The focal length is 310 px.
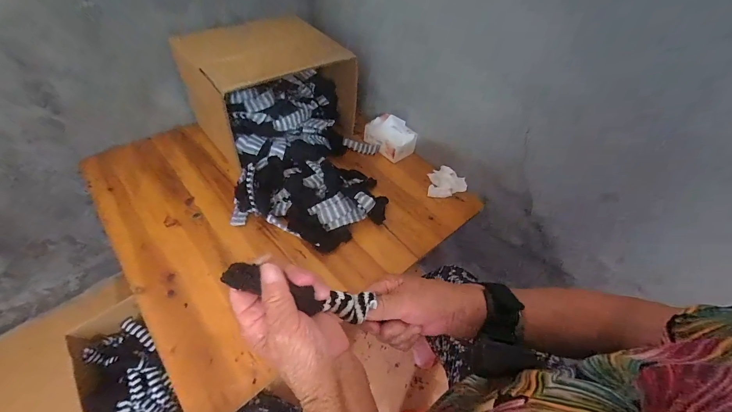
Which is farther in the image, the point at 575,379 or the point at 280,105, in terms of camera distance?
the point at 280,105

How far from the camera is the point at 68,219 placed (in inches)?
32.57

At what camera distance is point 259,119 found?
0.725m

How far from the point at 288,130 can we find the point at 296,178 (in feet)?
0.490

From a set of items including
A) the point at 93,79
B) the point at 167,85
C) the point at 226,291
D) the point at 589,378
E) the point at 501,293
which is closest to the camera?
the point at 589,378

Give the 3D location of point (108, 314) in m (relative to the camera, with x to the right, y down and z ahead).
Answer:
(-0.685, 0.287, 0.820)

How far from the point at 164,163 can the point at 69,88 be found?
0.228 metres

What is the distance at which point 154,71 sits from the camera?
0.767 meters

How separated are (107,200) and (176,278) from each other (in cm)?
30.0

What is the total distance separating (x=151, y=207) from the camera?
699 mm

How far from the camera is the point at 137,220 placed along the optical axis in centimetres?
67.3

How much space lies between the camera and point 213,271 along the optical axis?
614 millimetres

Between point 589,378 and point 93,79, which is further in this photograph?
point 93,79

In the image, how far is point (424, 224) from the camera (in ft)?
2.421

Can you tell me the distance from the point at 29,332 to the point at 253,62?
39.16 inches

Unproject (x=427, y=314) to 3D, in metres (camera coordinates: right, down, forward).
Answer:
(0.063, 0.111, 0.315)

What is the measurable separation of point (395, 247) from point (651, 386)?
504 mm

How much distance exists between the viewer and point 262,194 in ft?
2.399

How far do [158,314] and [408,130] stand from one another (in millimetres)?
691

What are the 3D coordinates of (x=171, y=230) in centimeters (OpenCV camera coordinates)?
(-41.8, 5.3, 66.5)

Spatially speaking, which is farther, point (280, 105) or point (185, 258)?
point (280, 105)

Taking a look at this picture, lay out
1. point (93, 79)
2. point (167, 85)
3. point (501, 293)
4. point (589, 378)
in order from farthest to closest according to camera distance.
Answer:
point (167, 85) > point (93, 79) > point (501, 293) > point (589, 378)

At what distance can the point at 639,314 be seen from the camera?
31.6cm
